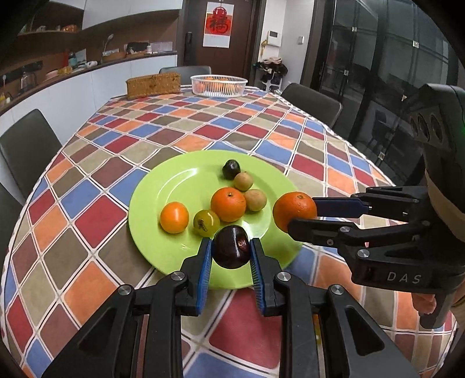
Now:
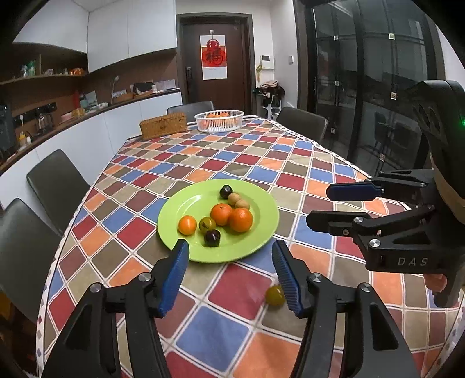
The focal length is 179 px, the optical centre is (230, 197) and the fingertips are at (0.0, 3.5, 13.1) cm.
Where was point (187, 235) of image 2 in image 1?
[173, 234]
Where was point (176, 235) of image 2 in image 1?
[156, 232]
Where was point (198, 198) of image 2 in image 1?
[192, 173]
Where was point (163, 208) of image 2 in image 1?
[139, 185]
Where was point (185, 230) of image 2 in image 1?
[170, 225]
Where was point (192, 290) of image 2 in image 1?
[185, 328]
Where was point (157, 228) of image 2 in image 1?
[128, 215]
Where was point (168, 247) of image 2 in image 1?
[139, 250]
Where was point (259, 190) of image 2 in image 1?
[275, 172]
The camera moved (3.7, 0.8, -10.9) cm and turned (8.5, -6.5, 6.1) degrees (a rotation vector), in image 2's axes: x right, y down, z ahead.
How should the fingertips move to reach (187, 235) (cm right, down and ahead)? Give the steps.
Match in image 1: (173, 234)
Lens distortion: small
Corrected for the turn = (173, 234) rotated by (-8.5, 6.5, -6.1) degrees = (198, 266)
Disparity in y = 266 - 235 = 31 px
Pixels from centre = 266 - 197 = 69 px
Depth = (focal length * move down - pixels from centre * move ahead) / disparity = (179 * 0.8 - 69 * (-10.9)) / 31 = (143.2 - (-752.1)) / 31 = 895.3 / 31 = 28.9 cm
Right of the camera ~ -7.3 cm
Down from the camera ~ 6.3 cm
From the fingertips = (right, down, depth) - fingertips = (-7.3, 6.3, 28.9) - (0.0, 3.5, 13.1) = (-7.3, 2.8, 15.8) cm
Would closing now pinch that exact spot? no
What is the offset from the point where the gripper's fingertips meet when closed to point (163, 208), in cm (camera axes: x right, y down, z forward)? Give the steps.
Match in image 1: (139, 185)
Lens distortion: small
Corrected for the turn = (139, 185) rotated by (-8.5, 6.5, -6.1) degrees = (164, 220)
Disparity in y = 220 - 208 = 12 px
Pixels from centre = 220 - 197 = 23 px
Depth = (focal length * move down - pixels from centre * move ahead) / disparity = (179 * 0.8 - 23 * (-10.9)) / 12 = (143.2 - (-250.7)) / 12 = 393.9 / 12 = 32.8 cm
Right of the camera ~ -13.0 cm
Down from the camera ~ 2.2 cm
From the fingertips = (right, down, depth) - fingertips = (-13.0, 2.2, 32.8) - (0.0, 3.5, 13.1) = (-13.0, -1.3, 19.7) cm
Would closing now pinch that exact spot? no
